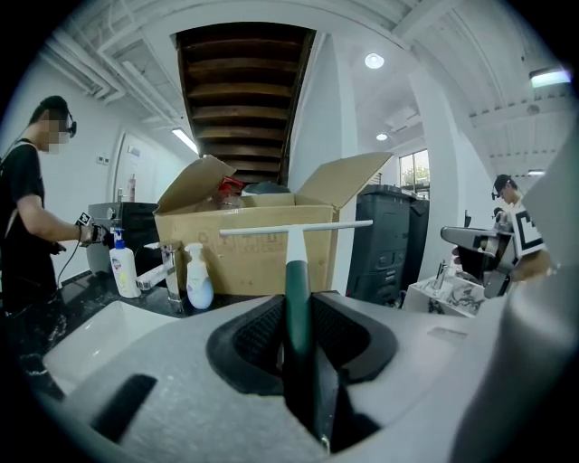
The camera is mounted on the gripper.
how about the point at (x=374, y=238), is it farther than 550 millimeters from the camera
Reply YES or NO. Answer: YES.
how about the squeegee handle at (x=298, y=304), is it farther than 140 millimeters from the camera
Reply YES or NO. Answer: NO.
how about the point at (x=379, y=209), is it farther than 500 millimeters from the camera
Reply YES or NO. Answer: YES.
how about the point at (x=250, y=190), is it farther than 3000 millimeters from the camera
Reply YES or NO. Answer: NO.
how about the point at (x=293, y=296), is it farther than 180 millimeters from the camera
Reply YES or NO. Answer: NO.
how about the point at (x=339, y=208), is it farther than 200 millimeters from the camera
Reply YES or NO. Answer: YES.
